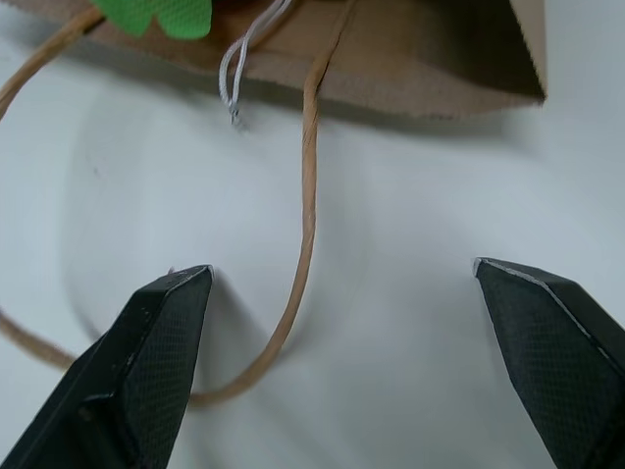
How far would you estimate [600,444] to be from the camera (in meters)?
0.063

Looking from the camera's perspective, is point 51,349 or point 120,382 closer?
point 120,382

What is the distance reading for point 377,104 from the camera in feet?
0.360

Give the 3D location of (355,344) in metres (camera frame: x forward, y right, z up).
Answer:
(0.097, 0.011, -0.028)

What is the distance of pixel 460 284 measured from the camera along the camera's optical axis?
0.104m

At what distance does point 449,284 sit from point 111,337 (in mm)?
81

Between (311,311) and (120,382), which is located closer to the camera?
(120,382)

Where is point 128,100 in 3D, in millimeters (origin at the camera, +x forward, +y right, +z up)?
(124, -60, 43)

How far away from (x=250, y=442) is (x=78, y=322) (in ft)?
0.175

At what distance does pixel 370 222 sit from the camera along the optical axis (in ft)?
0.351

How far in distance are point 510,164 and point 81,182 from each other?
128mm

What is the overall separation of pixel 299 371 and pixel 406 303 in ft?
0.107

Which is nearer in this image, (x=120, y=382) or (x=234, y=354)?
(x=120, y=382)

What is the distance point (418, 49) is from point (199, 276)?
92mm

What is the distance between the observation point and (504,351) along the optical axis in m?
0.087

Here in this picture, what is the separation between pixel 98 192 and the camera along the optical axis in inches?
4.50

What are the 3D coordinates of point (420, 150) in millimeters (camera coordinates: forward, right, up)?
(114, 32, 25)

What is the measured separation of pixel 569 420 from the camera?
67 millimetres

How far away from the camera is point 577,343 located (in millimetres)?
66

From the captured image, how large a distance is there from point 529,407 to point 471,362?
18mm

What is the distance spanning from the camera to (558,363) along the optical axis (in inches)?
2.75
